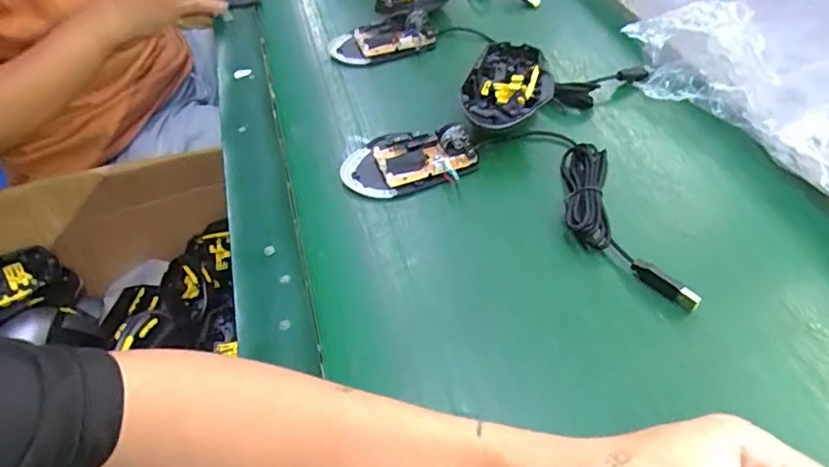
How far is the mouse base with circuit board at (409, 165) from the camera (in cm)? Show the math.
Endpoints: (340, 178), (472, 145)
Actual span ≈ 11.3 cm
Span in the image = sqrt((472 - 340)^2 + (178 - 145)^2) = 136 px
Focal length ≈ 570 px
Distance from the camera = focal length * actual span / span in the image = 570 * 11.3 / 136 = 47.4 cm
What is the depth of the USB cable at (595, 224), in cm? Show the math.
Endpoints: (521, 133), (697, 307)
Actual span ≈ 18.8 cm
Span in the image = sqrt((697 - 521)^2 + (307 - 133)^2) = 247 px
Distance from the camera = focal length * actual span / span in the image = 570 * 18.8 / 247 = 43.4 cm
